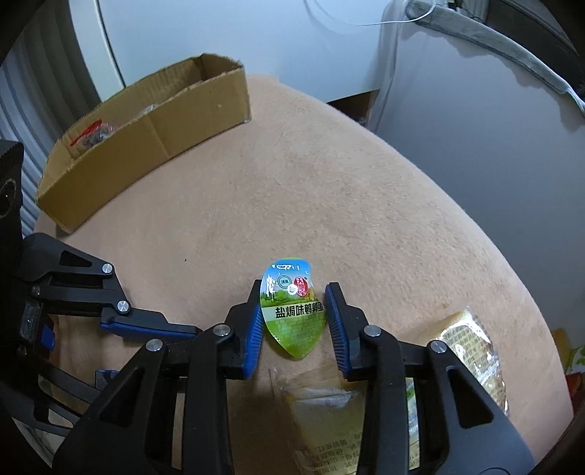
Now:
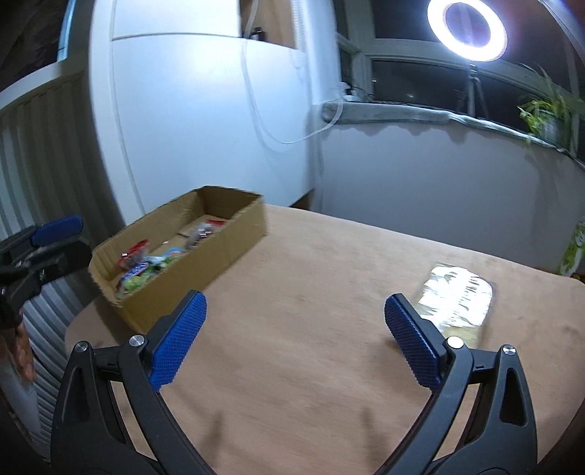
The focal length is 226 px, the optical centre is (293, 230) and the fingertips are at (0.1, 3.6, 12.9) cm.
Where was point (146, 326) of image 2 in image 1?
[71, 226]
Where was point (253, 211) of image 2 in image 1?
[215, 86]
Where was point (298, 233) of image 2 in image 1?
[286, 129]
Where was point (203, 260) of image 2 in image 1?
[125, 148]
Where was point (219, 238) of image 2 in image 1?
[145, 119]
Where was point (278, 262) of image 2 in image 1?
[227, 166]
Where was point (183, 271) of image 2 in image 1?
[101, 160]
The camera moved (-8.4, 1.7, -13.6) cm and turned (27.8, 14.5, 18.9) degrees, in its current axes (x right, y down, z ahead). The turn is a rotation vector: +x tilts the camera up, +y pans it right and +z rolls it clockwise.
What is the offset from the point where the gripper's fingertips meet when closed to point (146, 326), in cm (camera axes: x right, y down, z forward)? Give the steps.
In image 1: (71, 226)
Lens distortion: too large to triangulate
Depth ≈ 19.1 cm
Right of the camera ≈ -16.1 cm
Down from the camera ≈ 10.4 cm
Offset = (right, down, depth) - fingertips = (-16.1, 10.4, 19.1) - (0.1, 3.6, 12.9) = (-16.2, 6.8, 6.2) cm
Between the fingers? no
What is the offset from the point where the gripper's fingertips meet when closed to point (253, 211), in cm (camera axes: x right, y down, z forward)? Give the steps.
In image 1: (215, 86)
Lens distortion: too large to triangulate
Depth ≈ 31.5 cm
Right of the camera ≈ -5.8 cm
Down from the camera ≈ -2.8 cm
Offset = (right, down, depth) - fingertips = (-5.8, -2.8, 31.5) - (0.1, 3.6, 12.9) = (-5.9, -6.4, 18.6) cm
Between the fingers? no
